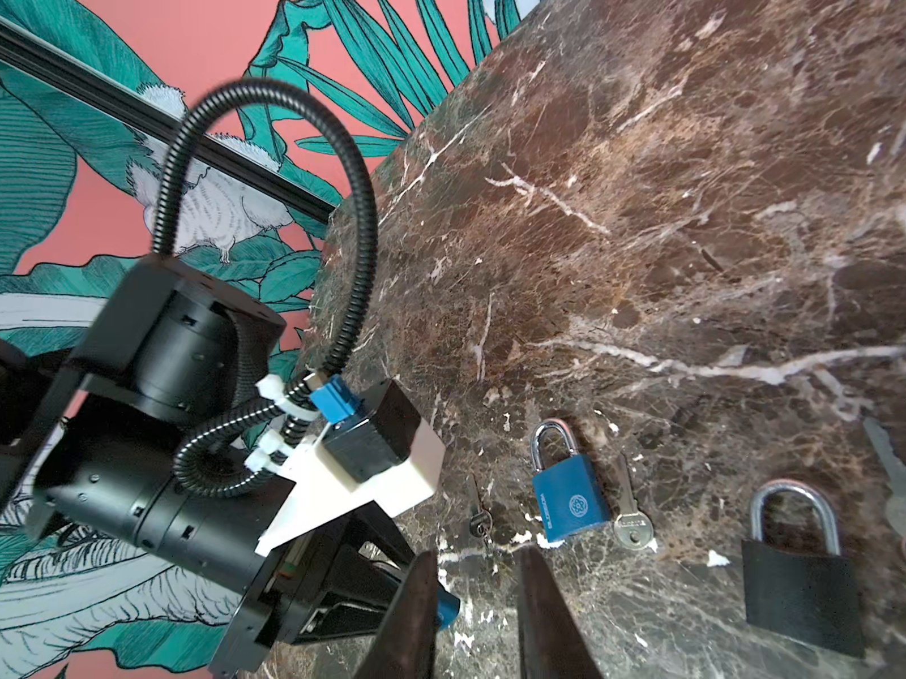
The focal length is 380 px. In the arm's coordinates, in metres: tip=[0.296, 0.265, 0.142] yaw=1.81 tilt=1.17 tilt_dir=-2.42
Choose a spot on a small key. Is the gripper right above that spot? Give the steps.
Small key: at (634, 531)
Going straight down, the gripper lands at: (679, 565)
Error right in the picture ≈ -0.018 m
Error up in the picture ≈ 0.015 m
Picture right, in the arm's axes = (cos(yaw), sin(yaw)) = (cos(1.81), sin(1.81)) = (-0.237, 0.972)
Picture up, in the arm's axes = (-sin(yaw), cos(yaw)) = (-0.972, -0.237)
Move = error right × picture right + error up × picture up = -0.018 × (-0.237, 0.972) + 0.015 × (-0.972, -0.237) = (-0.010, -0.021) m
Target = tip + move = (0.296, 0.265) + (-0.010, -0.021) = (0.286, 0.244) m
Length of the move = √((-0.010)² + (-0.021)²) = 0.023 m
Lined up (within 0.02 m)? 0.023 ≥ 0.02, so no
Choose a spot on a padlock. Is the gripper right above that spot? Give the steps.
Padlock: at (800, 588)
Going straight down, the gripper lands at: (679, 565)
Error right in the picture ≈ 0.044 m
Error up in the picture ≈ -0.007 m
Picture right, in the arm's axes = (cos(yaw), sin(yaw)) = (cos(1.81), sin(1.81)) = (-0.237, 0.972)
Picture up, in the arm's axes = (-sin(yaw), cos(yaw)) = (-0.972, -0.237)
Move = error right × picture right + error up × picture up = 0.044 × (-0.237, 0.972) + (-0.007) × (-0.972, -0.237) = (-0.004, 0.044) m
Target = tip + move = (0.296, 0.265) + (-0.004, 0.044) = (0.292, 0.309) m
Length of the move = √((-0.004)² + 0.044²) = 0.044 m
Lined up (within 0.02 m)? 0.044 ≥ 0.02, so no
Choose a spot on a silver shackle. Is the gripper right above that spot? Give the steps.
Silver shackle: at (781, 484)
Going straight down, the gripper lands at: (679, 565)
Error right in the picture ≈ 0.049 m
Error up in the picture ≈ 0.026 m
Picture right, in the arm's axes = (cos(yaw), sin(yaw)) = (cos(1.81), sin(1.81)) = (-0.237, 0.972)
Picture up, in the arm's axes = (-sin(yaw), cos(yaw)) = (-0.972, -0.237)
Move = error right × picture right + error up × picture up = 0.049 × (-0.237, 0.972) + 0.026 × (-0.972, -0.237) = (-0.037, 0.041) m
Target = tip + move = (0.296, 0.265) + (-0.037, 0.041) = (0.259, 0.306) m
Length of the move = √((-0.037)² + 0.041²) = 0.055 m
Lined up (within 0.02 m)? 0.055 ≥ 0.02, so no
